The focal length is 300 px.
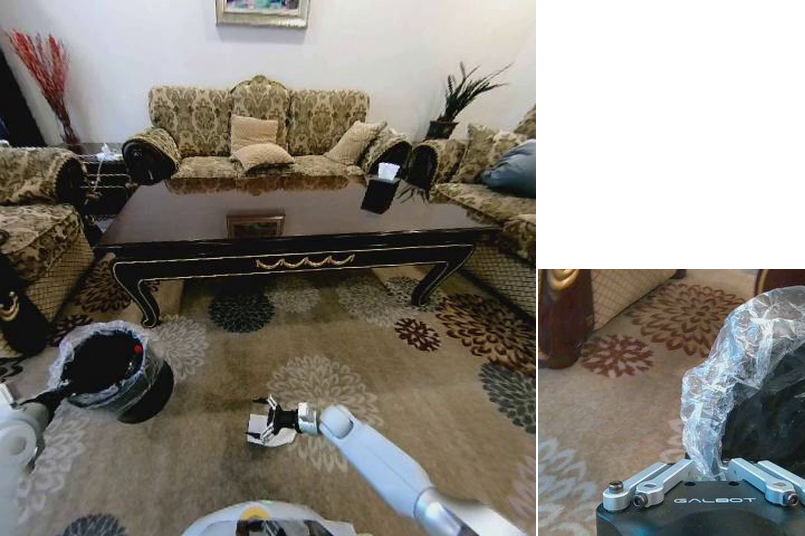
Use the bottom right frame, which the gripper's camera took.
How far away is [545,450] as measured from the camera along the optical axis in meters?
0.644

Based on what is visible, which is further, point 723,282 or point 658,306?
point 723,282

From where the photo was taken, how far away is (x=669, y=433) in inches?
28.14

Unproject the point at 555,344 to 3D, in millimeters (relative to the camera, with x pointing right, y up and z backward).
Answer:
(-286, 144, -745)

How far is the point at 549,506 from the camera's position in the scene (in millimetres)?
558

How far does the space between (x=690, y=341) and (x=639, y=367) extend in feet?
0.778

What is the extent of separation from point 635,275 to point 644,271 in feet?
0.203

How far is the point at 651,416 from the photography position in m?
0.748

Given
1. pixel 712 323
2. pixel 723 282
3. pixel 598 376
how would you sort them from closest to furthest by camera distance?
1. pixel 598 376
2. pixel 712 323
3. pixel 723 282

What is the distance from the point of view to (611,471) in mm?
625

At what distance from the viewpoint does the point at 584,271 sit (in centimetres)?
72.1

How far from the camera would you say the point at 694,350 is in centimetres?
97.7

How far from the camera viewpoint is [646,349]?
956 millimetres

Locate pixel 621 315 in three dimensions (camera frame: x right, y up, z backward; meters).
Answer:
(-0.181, 0.318, -1.084)

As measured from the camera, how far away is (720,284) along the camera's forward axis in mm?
1437

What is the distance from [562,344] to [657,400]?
280mm

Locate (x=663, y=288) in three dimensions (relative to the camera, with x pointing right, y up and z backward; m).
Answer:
(-0.036, 0.504, -1.303)

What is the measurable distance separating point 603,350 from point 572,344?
5.33 inches

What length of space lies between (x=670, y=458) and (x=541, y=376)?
1.363 feet

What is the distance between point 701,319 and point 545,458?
0.769 meters

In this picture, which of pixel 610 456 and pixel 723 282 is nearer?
pixel 610 456

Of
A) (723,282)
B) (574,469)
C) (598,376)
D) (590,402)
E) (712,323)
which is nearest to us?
(574,469)

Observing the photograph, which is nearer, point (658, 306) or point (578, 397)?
point (578, 397)
